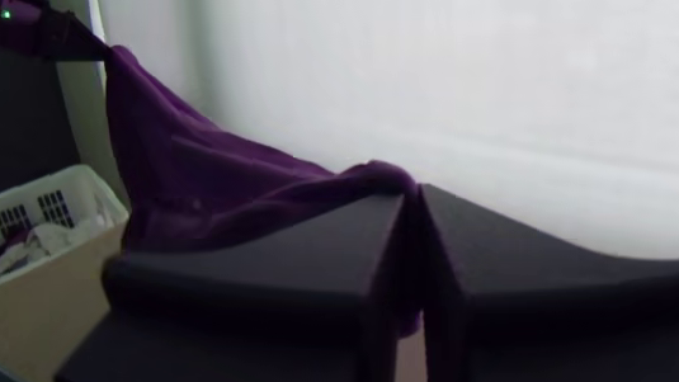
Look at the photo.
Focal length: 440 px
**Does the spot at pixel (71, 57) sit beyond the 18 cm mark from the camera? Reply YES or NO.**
YES

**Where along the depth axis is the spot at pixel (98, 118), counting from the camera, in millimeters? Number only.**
1193

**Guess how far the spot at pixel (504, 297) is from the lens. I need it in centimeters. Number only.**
4.0

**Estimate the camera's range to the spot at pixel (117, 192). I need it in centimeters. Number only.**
133.5

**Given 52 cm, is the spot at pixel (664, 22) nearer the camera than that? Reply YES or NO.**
YES

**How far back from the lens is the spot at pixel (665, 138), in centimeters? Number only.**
35.5

